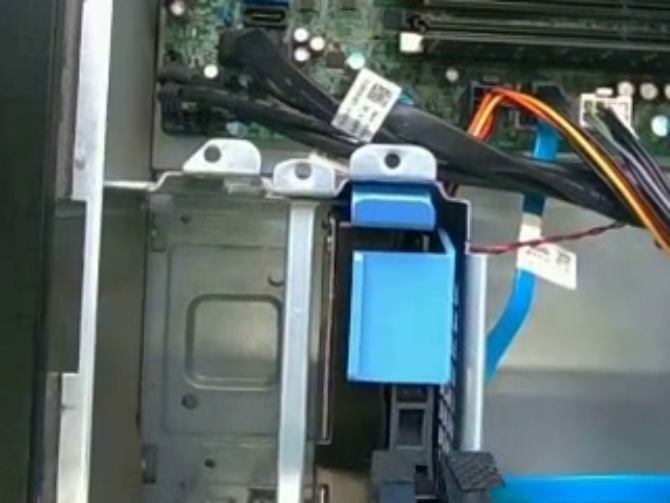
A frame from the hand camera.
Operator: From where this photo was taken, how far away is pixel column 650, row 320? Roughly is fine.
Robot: 13in
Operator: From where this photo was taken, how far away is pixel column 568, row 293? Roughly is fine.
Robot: 13in
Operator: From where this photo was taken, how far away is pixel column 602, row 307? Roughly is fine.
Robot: 13in
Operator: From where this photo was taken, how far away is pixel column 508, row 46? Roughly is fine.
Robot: 11in
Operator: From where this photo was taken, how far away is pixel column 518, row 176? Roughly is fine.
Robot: 10in
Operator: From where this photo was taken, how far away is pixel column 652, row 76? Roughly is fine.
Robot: 12in
